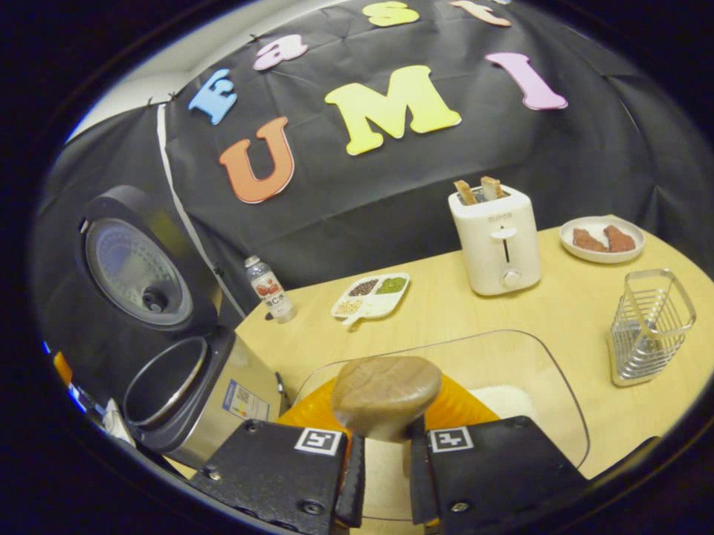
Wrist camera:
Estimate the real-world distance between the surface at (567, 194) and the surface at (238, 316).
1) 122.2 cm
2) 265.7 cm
1
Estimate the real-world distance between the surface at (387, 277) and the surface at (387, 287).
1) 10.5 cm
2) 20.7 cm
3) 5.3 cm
3
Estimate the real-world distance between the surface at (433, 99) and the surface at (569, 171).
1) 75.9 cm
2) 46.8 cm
2
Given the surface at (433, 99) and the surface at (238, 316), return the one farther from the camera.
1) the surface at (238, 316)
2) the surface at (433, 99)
1
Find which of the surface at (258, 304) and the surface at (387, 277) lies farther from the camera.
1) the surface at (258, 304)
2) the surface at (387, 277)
1
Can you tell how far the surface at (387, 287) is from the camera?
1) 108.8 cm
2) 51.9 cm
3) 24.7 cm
2
